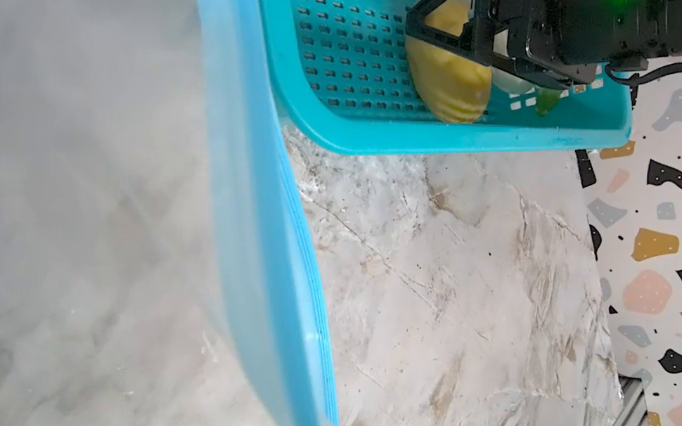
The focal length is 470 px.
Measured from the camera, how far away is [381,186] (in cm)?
34.5

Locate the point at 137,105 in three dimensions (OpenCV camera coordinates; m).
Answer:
(-0.100, -0.049, 0.241)

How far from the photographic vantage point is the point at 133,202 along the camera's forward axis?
9.22 inches

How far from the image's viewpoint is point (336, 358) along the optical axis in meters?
0.303

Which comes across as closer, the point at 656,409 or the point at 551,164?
the point at 551,164

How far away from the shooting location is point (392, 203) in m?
0.350

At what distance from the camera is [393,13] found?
0.365m

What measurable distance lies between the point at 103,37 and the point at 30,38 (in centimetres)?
3.0

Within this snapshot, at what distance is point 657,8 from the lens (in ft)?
0.780

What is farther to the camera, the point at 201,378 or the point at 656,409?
the point at 656,409

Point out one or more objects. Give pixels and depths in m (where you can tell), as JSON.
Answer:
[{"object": "zip-top bag", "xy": [18, 231], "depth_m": 0.203}, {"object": "zipper", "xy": [277, 202]}]

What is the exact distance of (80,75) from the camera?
0.226 m

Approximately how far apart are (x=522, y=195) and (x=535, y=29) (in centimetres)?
23.5

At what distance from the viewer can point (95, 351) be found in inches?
8.50

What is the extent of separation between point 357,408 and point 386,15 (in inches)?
10.40

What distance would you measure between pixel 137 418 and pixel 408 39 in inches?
11.44

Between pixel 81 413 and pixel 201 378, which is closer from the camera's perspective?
pixel 81 413

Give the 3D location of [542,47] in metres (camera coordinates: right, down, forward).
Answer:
(0.116, -0.087, 0.272)
